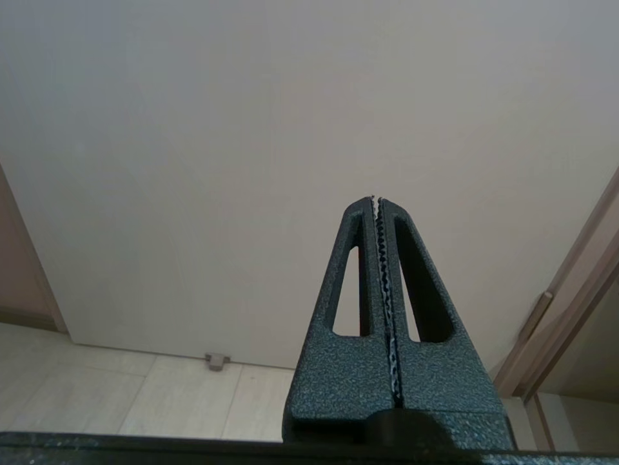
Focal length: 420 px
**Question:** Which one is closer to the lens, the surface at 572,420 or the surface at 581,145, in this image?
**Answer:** That's the surface at 581,145.

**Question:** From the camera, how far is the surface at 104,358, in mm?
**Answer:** The depth is 902 millimeters.

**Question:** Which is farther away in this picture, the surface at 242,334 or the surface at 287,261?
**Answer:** The surface at 242,334 is further away.

